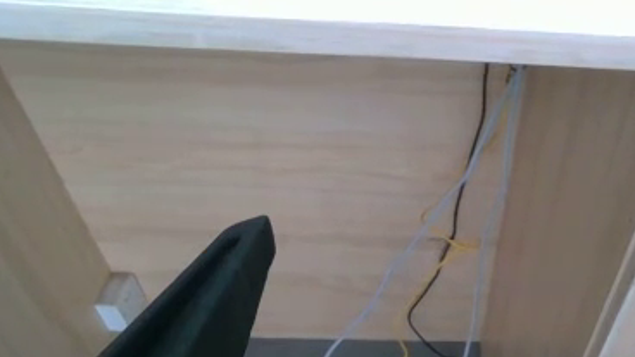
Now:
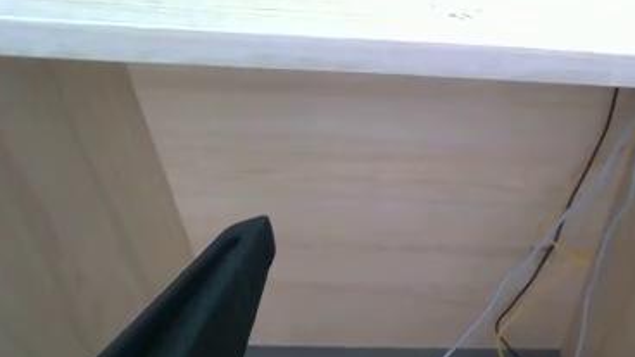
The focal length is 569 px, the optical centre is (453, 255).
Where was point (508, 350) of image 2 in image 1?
[419, 342]
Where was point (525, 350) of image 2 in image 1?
[442, 343]
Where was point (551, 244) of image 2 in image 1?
[450, 234]
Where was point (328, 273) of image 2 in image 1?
hidden
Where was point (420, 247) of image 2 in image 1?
[317, 237]
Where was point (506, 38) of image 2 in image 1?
[109, 4]
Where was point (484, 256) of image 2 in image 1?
[383, 246]
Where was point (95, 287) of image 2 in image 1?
out of view
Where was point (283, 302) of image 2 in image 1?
hidden
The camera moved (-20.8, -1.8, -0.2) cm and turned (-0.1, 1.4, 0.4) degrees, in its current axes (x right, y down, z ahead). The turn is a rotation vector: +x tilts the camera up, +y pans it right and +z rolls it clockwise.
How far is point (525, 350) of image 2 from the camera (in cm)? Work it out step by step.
In image 1: (442, 343)
Lens distortion: small
Corrected for the turn = (442, 343) rotated by (0.1, -1.4, -0.4) degrees = (429, 342)
Parallax in x = 429 - 525 = -96 px
Pixels from centre = 429 - 453 = -24 px
Depth = (focal length * move right - pixels from centre * move ahead) / parallax = (569 * (-20.8) - (-24) * (-0.2)) / (-96) = (-11835.2 - 4.8) / (-96) = -11840 / (-96) = 123.3 cm
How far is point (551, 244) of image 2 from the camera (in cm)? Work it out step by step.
In image 1: (450, 234)
Lens distortion: small
Corrected for the turn = (450, 234) rotated by (0.1, -1.4, -0.4) degrees = (436, 233)
Parallax in x = 436 - 551 = -115 px
Pixels from centre = 436 - 453 = -17 px
Depth = (focal length * move right - pixels from centre * move ahead) / parallax = (569 * (-20.8) - (-17) * (-0.2)) / (-115) = (-11835.2 - 3.4) / (-115) = -11838.6 / (-115) = 102.9 cm
